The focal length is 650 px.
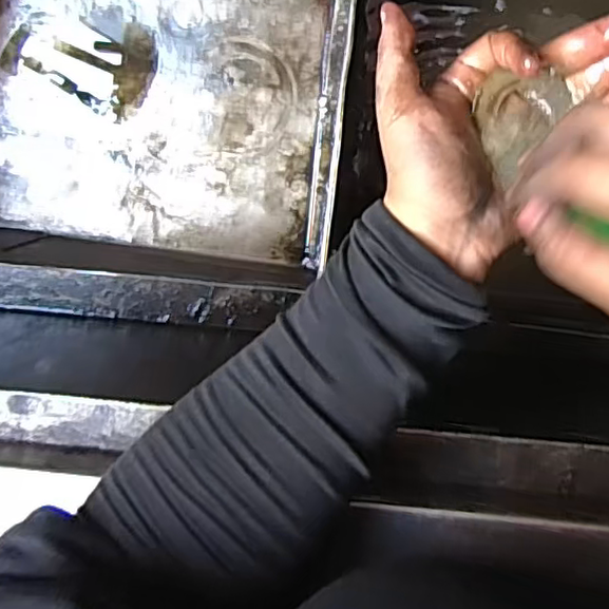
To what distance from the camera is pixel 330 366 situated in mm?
289

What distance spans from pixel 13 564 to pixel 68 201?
330 mm

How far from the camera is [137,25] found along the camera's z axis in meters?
0.508

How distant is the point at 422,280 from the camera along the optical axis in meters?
0.284

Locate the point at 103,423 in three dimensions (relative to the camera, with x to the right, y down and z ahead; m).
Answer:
(-0.107, 0.057, 0.390)

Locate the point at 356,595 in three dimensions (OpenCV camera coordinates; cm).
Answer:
(1.9, 9.3, 25.1)

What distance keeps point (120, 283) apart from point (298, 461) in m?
0.316

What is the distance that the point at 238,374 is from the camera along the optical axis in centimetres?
30.6

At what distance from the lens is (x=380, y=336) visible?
11.36 inches

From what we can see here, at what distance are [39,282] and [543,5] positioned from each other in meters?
0.475

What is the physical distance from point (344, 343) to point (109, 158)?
0.331 m

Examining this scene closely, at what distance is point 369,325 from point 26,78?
40.3cm

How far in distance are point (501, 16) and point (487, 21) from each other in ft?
0.042

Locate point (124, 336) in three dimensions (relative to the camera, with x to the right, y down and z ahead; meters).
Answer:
(-0.141, 0.017, 0.547)

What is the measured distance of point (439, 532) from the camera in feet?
1.128

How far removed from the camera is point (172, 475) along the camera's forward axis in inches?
11.68

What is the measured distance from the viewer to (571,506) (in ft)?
1.225

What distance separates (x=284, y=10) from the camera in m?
0.491

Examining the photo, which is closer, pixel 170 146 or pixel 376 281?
pixel 376 281
